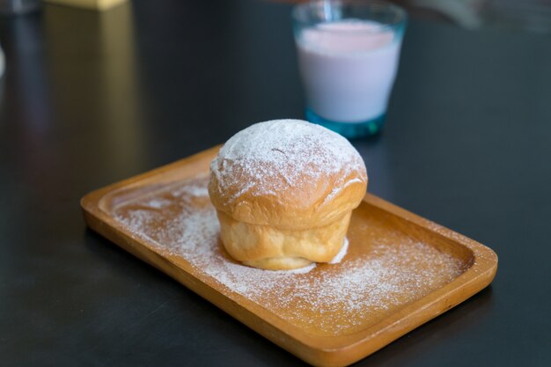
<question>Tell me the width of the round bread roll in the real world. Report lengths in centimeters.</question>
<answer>8.5</answer>
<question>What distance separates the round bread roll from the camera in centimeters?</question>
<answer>67.2</answer>
